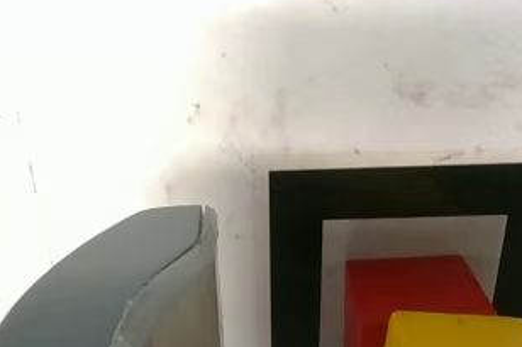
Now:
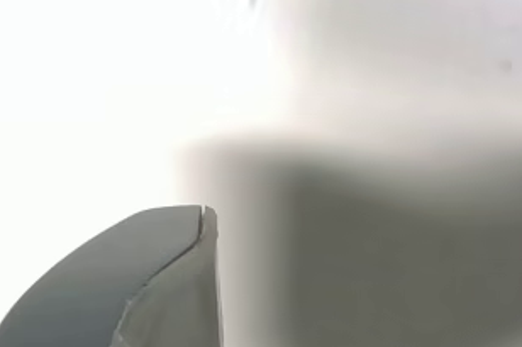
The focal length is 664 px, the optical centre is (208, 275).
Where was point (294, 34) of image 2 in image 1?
out of view
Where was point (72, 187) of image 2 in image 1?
out of view
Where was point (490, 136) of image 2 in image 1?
out of view
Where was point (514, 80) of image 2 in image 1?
out of view
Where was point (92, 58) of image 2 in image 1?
out of view
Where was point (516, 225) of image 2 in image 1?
out of view
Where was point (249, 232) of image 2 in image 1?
out of view
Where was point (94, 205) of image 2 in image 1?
out of view
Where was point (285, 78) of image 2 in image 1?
out of view
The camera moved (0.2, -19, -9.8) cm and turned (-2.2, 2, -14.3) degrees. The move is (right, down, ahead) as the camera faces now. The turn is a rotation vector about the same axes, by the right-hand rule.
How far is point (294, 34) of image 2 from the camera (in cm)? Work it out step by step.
In image 1: out of view, so can't triangulate
Estimated depth ~ 18.4 cm
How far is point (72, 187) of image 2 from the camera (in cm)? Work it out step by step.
In image 1: out of view, so can't triangulate
Estimated depth ~ 21.9 cm
